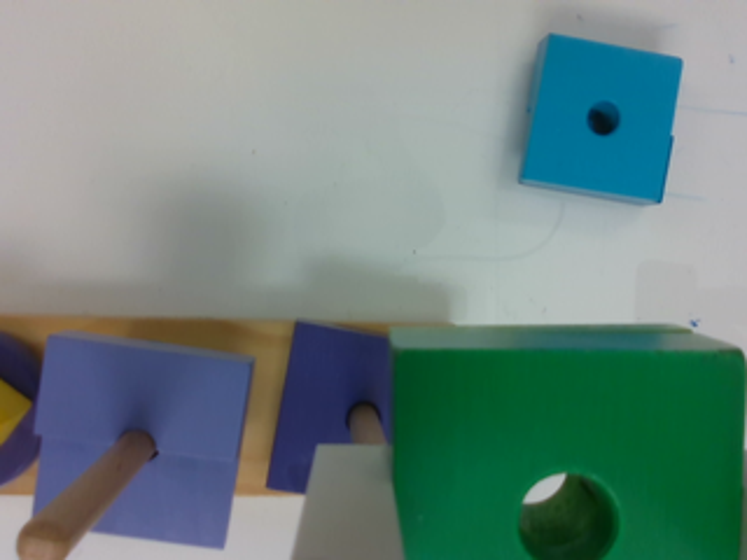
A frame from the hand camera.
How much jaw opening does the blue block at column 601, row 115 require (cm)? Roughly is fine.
Approx. 7 centimetres
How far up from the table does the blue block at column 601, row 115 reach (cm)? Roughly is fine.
Approx. 3 centimetres
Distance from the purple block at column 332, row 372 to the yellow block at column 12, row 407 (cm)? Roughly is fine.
Approx. 14 centimetres
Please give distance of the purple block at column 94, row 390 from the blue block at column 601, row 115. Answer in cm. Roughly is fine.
Approx. 27 centimetres
